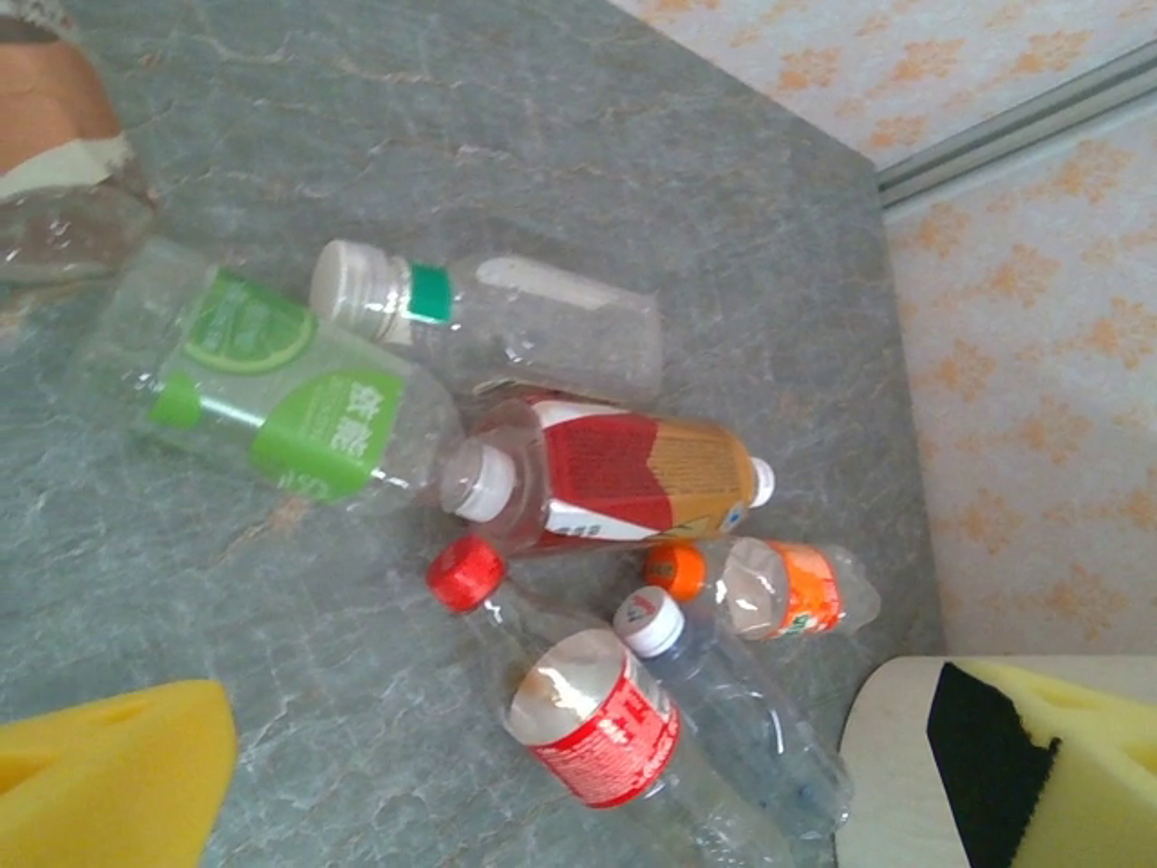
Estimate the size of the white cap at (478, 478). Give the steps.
True span: about 3.3 cm
Opposite edges: (459, 517), (494, 447)
Apparent span = sqrt((494 - 459)^2 + (517 - 447)^2) = 78 px
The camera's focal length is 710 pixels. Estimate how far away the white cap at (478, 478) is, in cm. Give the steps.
Distance = focal length * true span / apparent span = 710 * 3.3 / 78 = 30.0 cm
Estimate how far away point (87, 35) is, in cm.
26.8
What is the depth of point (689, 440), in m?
0.349
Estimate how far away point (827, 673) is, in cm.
49.5
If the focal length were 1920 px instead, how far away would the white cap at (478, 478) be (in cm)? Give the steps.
Distance = focal length * true span / apparent span = 1920 * 3.3 / 78 = 81.2 cm
